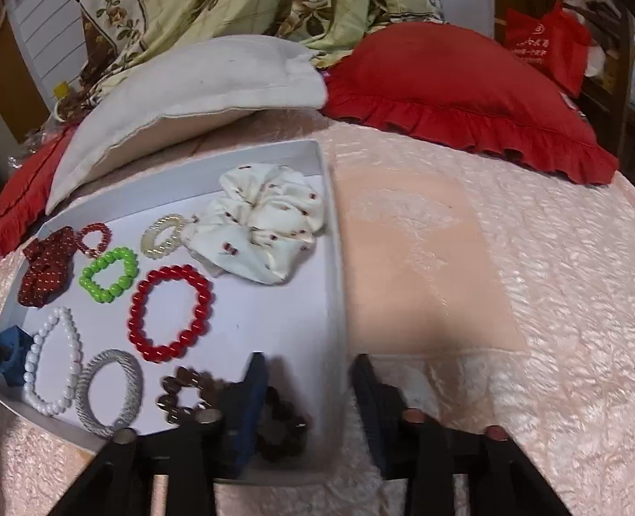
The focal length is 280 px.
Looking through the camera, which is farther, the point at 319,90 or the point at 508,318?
the point at 319,90

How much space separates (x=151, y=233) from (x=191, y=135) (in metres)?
0.153

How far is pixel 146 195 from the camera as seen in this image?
22.2 cm

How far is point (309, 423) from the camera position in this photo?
111mm

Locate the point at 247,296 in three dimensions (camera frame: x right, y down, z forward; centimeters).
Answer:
(-3.9, 2.2, 15.6)

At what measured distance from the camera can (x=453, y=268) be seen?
0.498 ft

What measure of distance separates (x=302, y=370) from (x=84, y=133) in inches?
15.87

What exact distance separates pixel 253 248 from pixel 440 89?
24.5 centimetres

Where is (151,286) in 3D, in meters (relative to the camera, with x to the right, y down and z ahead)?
(-0.113, 0.017, 0.169)

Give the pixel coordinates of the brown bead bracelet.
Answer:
(282,424)

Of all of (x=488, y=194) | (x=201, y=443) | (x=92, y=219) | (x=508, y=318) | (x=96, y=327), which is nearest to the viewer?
(x=201, y=443)

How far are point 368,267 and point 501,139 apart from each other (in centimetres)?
19.7

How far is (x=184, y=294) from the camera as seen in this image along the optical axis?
0.163 metres

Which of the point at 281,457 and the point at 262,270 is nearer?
the point at 281,457

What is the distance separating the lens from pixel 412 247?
0.163m

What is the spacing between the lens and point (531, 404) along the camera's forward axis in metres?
0.097

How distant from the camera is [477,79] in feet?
0.698

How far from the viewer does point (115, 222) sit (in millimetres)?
232
